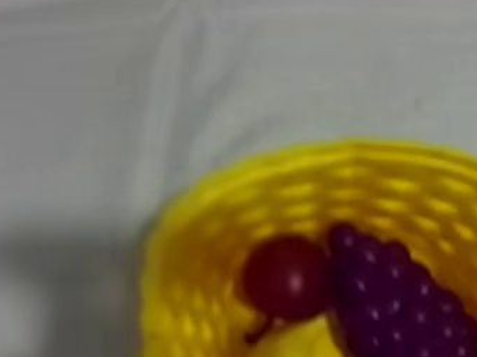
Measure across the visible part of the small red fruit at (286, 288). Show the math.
Real span ≈ 4.8 cm
Edge pixels: (281, 236), (290, 320)
Span in the image = √((290 - 281)² + (320 - 236)²) = 84 px
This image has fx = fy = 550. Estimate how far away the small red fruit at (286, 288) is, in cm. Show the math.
Depth = focal length × real span / span in the image = 550 × 4.8 / 84 = 31.4 cm
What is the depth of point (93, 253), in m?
0.348
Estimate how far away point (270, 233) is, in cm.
30.1
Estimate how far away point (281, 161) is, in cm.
25.0
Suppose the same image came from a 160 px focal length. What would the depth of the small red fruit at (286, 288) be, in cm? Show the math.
Depth = focal length × real span / span in the image = 160 × 4.8 / 84 = 9.1 cm
